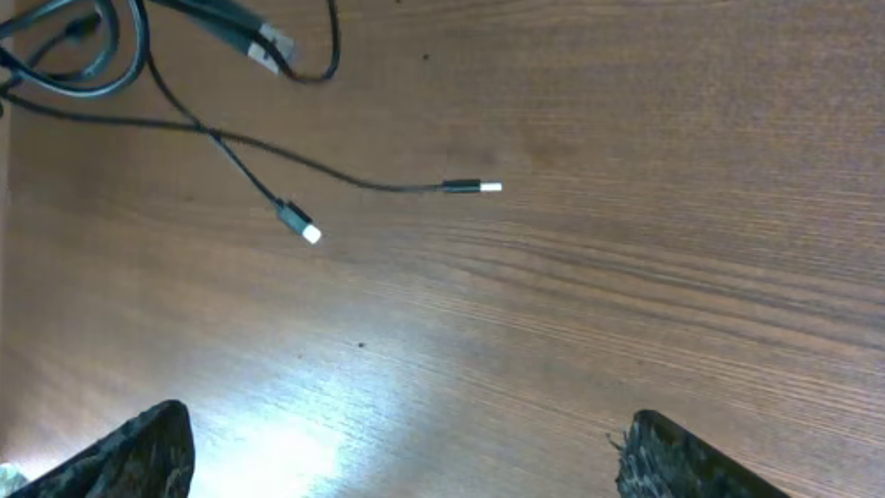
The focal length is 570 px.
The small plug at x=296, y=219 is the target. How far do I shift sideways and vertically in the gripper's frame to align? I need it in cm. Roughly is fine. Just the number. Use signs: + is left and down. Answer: 10, 12
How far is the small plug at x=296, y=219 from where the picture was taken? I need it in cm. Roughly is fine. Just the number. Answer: 47
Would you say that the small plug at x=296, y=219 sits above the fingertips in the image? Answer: yes
